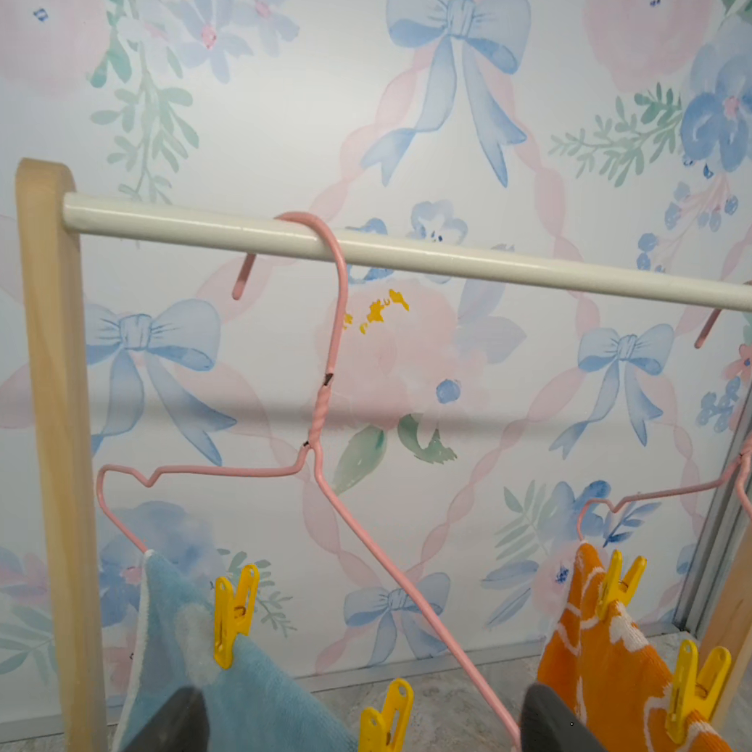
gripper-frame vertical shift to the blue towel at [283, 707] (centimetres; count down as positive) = +14.9
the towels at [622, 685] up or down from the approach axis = down
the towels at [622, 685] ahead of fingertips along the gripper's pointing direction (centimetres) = 16.2
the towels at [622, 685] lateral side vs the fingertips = right
